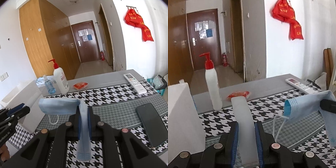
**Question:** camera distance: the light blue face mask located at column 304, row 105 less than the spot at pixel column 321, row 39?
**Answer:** Yes.

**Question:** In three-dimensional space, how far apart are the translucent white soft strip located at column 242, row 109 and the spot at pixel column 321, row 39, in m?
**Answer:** They're about 2.24 m apart.

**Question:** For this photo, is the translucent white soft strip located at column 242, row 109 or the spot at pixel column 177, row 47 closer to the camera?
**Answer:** The translucent white soft strip located at column 242, row 109 is closest.

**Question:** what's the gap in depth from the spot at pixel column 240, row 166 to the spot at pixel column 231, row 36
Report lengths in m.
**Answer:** About 2.51 m further away.

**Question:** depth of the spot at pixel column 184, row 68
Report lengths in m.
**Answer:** 2.09 m, roughly.

